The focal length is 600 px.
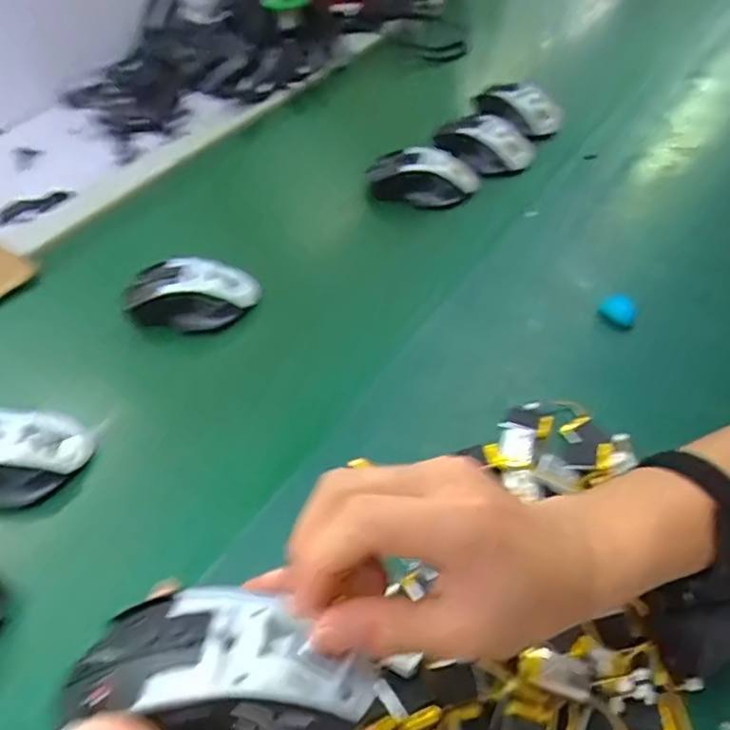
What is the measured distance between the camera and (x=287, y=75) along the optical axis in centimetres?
92.1

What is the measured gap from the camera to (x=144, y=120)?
798 millimetres

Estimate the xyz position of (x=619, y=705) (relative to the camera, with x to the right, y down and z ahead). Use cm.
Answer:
(12.8, 17.1, 30.4)

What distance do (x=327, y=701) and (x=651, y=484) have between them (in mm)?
190

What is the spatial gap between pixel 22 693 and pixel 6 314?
399mm

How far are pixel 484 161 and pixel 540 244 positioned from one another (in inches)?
5.71

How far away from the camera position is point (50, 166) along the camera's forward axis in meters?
0.765

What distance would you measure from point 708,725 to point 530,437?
0.607ft

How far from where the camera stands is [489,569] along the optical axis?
215 mm

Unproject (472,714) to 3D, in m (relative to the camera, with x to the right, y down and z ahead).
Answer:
(0.054, 0.174, 0.300)

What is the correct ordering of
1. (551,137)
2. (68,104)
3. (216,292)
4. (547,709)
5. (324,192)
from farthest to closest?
1. (324,192)
2. (68,104)
3. (551,137)
4. (216,292)
5. (547,709)

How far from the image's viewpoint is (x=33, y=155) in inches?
30.99

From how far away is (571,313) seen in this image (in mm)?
516

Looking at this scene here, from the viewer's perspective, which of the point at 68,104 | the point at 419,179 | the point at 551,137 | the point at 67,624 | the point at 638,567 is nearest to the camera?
the point at 638,567

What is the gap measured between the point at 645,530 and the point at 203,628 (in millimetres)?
191

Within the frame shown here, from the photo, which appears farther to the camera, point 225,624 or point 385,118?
point 385,118

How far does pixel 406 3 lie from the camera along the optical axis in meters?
1.085

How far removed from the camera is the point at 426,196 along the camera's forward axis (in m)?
0.648

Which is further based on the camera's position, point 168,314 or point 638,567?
point 168,314

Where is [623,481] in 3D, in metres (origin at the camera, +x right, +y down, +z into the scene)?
(0.133, 0.060, 0.311)

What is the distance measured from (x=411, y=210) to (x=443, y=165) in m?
0.057

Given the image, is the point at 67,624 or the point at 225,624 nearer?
the point at 225,624

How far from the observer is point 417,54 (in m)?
0.966
